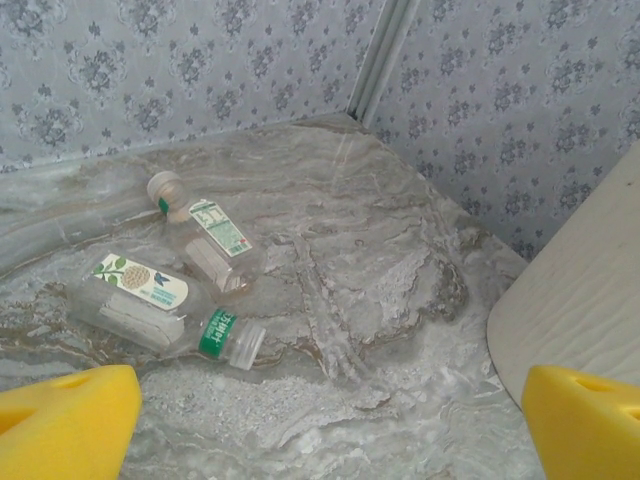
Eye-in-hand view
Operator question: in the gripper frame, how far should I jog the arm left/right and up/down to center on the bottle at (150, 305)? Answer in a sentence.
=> You'd move 5.7 inches left and 4.4 inches down.
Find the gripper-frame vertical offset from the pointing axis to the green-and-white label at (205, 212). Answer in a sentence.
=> It's 2.9 inches down.
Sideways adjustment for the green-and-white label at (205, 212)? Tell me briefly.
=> Approximately 5.0 inches left.
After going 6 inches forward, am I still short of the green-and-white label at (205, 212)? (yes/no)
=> yes
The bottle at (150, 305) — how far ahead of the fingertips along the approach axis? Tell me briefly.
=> Around 7.5 inches to go.
